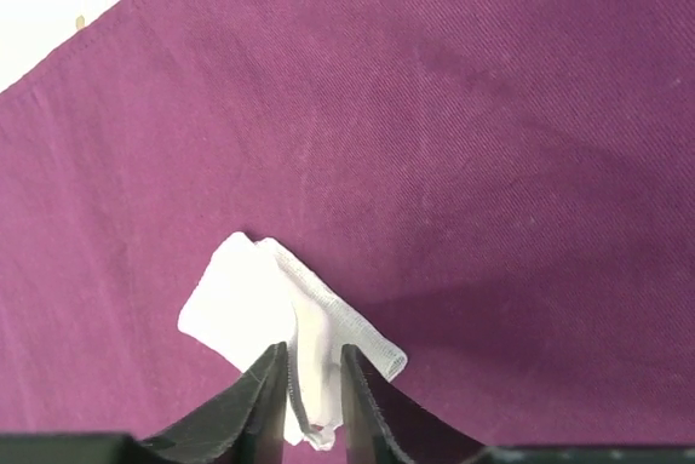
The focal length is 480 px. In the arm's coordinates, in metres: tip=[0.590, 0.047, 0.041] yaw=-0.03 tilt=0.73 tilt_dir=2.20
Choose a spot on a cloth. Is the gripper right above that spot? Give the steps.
Cloth: pixel (475, 164)
Spot straight below the gripper: (333, 340)
Error right in the picture ~ 0.040 m
Error up in the picture ~ 0.058 m
Picture right, in the arm's axes = (cos(yaw), sin(yaw)) = (cos(-0.03), sin(-0.03)) = (1.000, -0.030)
Picture up, in the arm's axes = (-sin(yaw), cos(yaw)) = (0.030, 1.000)
Move = error right * picture right + error up * picture up = 0.040 * (1.000, -0.030) + 0.058 * (0.030, 1.000) = (0.042, 0.057) m
Target = tip + move = (0.590, 0.047) + (0.042, 0.057) = (0.632, 0.104) m
Length of the move = sqrt(0.042**2 + 0.057**2) = 0.071 m
Lined up (within 0.02 m)? 0.071 >= 0.02, so no
